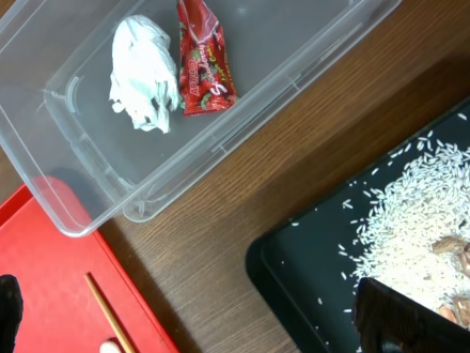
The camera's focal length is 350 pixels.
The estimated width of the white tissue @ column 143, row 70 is 6.1 cm.
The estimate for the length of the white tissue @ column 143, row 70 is 10.1 cm.
